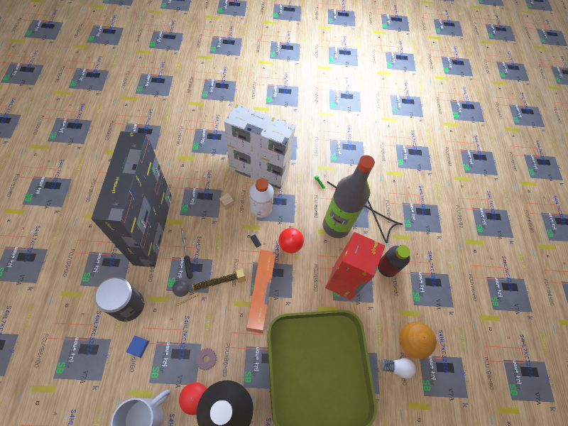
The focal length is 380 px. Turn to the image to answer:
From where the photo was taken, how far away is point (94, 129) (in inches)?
42.70

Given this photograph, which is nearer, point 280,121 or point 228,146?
point 280,121

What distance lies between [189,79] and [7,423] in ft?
3.25

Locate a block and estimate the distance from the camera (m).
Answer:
[226,201], 0.981 m

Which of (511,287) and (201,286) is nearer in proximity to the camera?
(201,286)

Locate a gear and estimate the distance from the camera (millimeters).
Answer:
(202, 355), 830 millimeters

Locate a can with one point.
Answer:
(119, 299)

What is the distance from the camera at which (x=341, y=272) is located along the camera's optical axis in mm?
799

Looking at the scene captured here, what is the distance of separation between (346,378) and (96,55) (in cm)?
121.0

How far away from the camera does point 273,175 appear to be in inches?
38.95

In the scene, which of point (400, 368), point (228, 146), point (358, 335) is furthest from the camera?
point (228, 146)

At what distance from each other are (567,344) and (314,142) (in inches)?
32.41

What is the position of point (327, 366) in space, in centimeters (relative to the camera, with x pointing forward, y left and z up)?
(84.4, -9.8, -34.3)

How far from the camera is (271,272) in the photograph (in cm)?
88.7

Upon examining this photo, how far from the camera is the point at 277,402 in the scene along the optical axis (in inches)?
31.67

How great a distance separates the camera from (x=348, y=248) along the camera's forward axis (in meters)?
0.76

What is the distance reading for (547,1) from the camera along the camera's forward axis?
1519 millimetres

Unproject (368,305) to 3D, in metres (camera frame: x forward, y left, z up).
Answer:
(0.914, -0.206, -0.225)

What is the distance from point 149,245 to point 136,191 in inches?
6.40

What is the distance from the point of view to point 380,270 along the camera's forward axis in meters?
0.95
